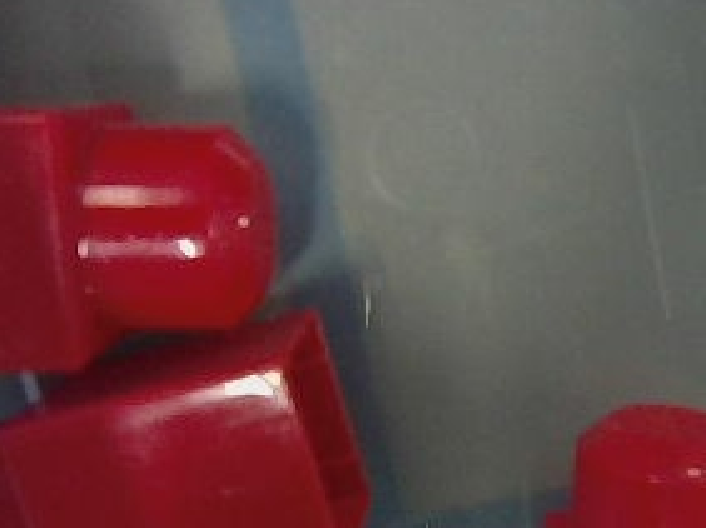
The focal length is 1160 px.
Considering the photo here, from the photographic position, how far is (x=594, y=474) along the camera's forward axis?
155mm

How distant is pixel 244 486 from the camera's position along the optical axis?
0.477 feet

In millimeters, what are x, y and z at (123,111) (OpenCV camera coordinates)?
(-31, -20, 166)

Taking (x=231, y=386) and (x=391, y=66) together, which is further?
(x=391, y=66)

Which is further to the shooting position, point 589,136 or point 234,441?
point 589,136

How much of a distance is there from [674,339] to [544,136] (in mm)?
38

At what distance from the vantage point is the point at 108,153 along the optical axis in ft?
0.48

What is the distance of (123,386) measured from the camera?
0.491 ft

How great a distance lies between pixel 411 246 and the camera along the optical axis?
17.8cm

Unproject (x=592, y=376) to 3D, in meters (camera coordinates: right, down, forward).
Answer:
(0.037, 0.018, 0.179)

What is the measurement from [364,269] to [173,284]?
0.04m

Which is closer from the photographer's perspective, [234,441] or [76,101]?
[234,441]

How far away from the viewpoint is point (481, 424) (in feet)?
0.60

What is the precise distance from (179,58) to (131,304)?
1.73 inches

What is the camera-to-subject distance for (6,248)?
143mm

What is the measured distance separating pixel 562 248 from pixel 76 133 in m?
0.07

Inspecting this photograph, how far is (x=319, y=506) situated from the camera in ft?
0.48

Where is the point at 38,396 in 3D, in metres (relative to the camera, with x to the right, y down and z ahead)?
(-0.043, 0.019, 0.166)

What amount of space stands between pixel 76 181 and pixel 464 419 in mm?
71

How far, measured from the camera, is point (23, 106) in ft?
0.58
